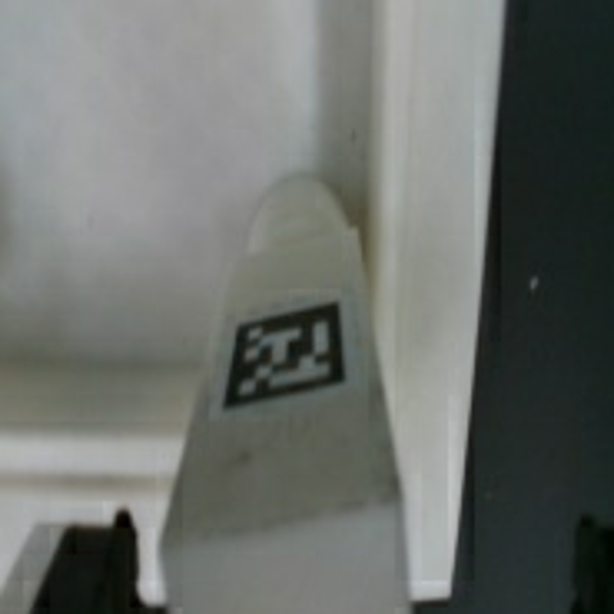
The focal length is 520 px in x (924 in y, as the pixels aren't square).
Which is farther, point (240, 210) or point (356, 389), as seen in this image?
point (240, 210)

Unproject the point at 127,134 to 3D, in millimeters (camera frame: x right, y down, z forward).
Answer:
(-50, -27, 147)

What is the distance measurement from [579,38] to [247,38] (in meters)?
0.095

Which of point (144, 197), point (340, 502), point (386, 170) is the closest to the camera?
point (340, 502)

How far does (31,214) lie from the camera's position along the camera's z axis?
15.0cm

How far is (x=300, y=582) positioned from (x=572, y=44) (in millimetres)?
129

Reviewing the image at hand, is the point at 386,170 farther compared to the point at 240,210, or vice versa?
the point at 240,210

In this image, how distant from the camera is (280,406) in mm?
81

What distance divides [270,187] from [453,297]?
54 millimetres

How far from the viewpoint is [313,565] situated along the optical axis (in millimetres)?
66

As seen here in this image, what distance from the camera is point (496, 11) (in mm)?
118

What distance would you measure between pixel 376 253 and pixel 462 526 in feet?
0.260

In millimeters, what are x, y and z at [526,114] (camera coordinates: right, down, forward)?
(64, -32, 152)

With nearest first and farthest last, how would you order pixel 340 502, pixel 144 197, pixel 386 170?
pixel 340 502
pixel 386 170
pixel 144 197

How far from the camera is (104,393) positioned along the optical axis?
14.9 centimetres

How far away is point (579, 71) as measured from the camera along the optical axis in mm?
150

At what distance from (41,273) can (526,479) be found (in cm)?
15.7

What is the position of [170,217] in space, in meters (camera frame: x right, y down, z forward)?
(-0.039, -0.015, 0.152)

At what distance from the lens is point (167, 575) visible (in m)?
0.065

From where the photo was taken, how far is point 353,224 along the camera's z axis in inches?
6.04

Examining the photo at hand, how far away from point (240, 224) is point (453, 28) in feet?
0.219

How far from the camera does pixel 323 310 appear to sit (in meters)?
0.101

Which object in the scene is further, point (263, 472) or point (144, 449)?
point (144, 449)
